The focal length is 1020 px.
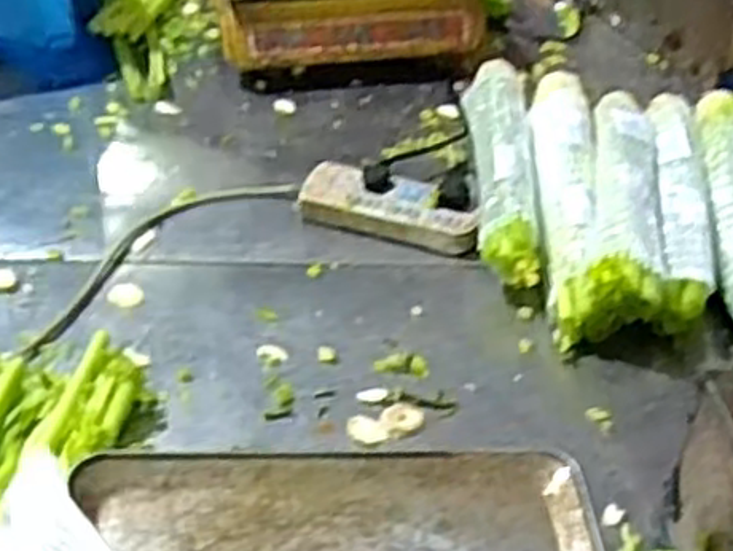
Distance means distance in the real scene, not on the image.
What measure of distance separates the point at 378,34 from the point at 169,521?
0.759 metres

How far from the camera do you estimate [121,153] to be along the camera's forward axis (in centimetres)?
110.2

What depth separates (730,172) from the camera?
3.423 ft

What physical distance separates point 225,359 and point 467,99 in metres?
0.456

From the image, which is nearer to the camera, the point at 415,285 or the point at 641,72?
the point at 415,285

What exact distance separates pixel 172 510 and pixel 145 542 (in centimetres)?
2.8

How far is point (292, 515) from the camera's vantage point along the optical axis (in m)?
0.639

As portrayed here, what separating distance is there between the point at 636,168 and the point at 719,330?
17.8 cm

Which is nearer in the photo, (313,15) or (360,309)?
(360,309)

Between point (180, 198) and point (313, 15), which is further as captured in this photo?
point (313, 15)

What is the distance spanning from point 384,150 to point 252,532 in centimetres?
58.9

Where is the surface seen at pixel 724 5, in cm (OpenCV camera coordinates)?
(42.5, -32.1, 120.8)

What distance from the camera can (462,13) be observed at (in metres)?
1.247

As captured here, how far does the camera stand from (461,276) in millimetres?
977

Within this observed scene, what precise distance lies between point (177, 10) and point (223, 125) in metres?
0.300

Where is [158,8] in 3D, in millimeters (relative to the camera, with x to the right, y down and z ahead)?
(-283, -363, 1378)

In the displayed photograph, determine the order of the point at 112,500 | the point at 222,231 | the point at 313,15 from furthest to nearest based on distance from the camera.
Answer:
the point at 313,15 > the point at 222,231 > the point at 112,500

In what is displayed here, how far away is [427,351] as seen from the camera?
88.9cm

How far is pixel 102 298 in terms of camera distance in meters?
0.917

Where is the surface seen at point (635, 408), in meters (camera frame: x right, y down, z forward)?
(0.220, 0.109, 0.839)

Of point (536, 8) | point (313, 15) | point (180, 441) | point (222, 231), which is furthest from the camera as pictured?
point (536, 8)

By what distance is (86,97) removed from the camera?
3.924 ft

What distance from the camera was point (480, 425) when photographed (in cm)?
82.6
